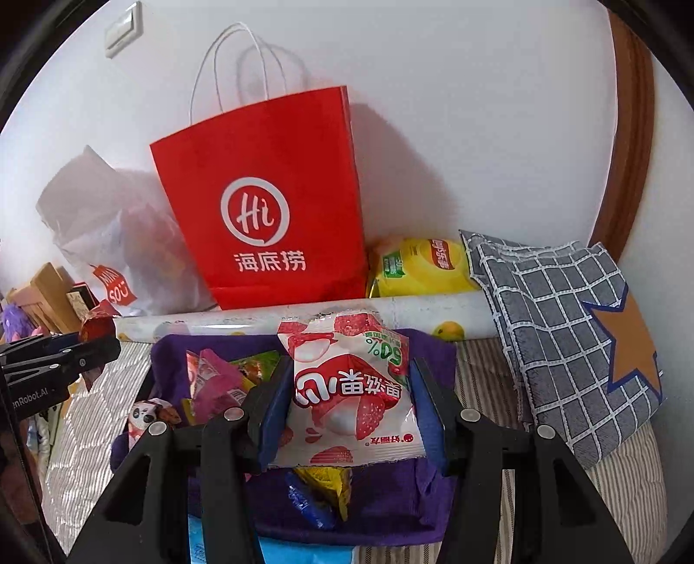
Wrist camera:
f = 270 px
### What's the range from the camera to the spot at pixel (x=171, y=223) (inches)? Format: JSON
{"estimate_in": 13.2}

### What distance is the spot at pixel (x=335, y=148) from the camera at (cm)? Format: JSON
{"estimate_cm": 21.0}

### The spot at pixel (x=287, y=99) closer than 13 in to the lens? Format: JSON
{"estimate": true}

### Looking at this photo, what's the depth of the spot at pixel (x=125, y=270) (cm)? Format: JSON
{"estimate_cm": 27.6}

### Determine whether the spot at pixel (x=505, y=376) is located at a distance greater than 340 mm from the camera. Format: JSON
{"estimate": false}

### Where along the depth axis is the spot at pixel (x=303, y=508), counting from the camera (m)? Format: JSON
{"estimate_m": 0.137}

